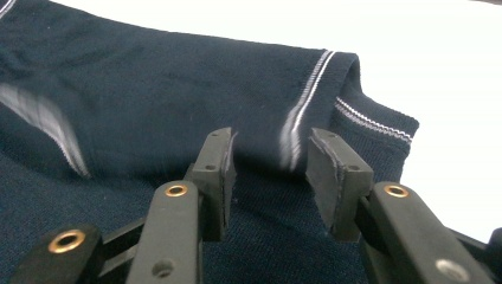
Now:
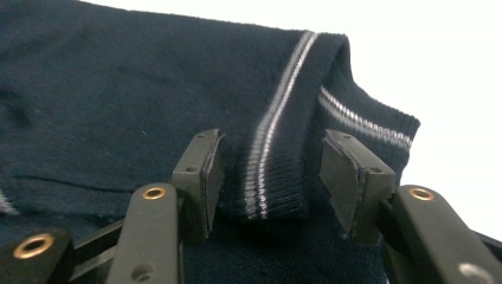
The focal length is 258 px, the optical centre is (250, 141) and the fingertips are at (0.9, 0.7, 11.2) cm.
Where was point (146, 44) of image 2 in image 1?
[190, 57]
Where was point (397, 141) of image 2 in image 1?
[399, 138]
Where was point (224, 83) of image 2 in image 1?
[258, 87]
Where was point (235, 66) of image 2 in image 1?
[266, 75]
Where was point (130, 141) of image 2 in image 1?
[181, 124]
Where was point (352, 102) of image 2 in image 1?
[362, 106]
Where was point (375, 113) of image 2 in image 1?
[382, 115]
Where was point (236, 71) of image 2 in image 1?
[267, 78]
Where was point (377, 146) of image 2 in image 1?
[383, 142]
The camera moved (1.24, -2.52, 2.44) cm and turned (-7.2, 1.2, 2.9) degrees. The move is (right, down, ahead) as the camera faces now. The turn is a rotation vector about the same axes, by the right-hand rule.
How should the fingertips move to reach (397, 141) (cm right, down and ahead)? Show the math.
Same point in image 1: (399, 138)
Lens distortion: small
Without the rotation = (399, 138) rotated by (7.2, -1.2, -2.9) degrees = (392, 98)
Parallax in y = 98 − 141 = -43 px
Pixels from centre = 98 − 141 = -43 px
Depth = (focal length × move down − pixels from centre × move ahead) ÷ parallax = (258 × (-2.52) − (-43) × 2.44) ÷ (-43) = (-650.16 − (-104.92)) ÷ (-43) = -545.24 ÷ (-43) = 12.7 cm
Right of the camera = (x − centre x) × depth ÷ focal length = (397 − 250) × 12.7 ÷ 258 = 7.2 cm
Down from the camera = (y − centre y) × depth ÷ focal length = (141 − 141) × 12.7 ÷ 258 = 0.0 cm
From the fingertips = (right, down, depth) − fingertips = (7.2, 0.0, 12.7) − (0.9, 0.7, 11.2) = (6.3, -0.7, 1.5) cm
Between the fingers? no
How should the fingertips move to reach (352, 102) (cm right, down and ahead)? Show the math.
Same point in image 1: (362, 106)
Lens distortion: small
Without the rotation = (362, 106) rotated by (7.2, -1.2, -2.9) degrees = (356, 67)
Parallax in y = 67 − 102 = -35 px
Pixels from centre = 67 − 141 = -74 px
Depth = (focal length × move down − pixels from centre × move ahead) ÷ parallax = (258 × (-2.52) − (-74) × 2.44) ÷ (-35) = (-650.16 − (-180.56)) ÷ (-35) = -469.6 ÷ (-35) = 13.4 cm
Right of the camera = (x − centre x) × depth ÷ focal length = (352 − 250) × 13.4 ÷ 258 = 5.3 cm
Down from the camera = (y − centre y) × depth ÷ focal length = (102 − 141) × 13.4 ÷ 258 = -2.0 cm
From the fingertips = (right, down, depth) − fingertips = (5.3, -2.0, 13.4) − (0.9, 0.7, 11.2) = (4.4, -2.7, 2.2) cm
Between the fingers? no
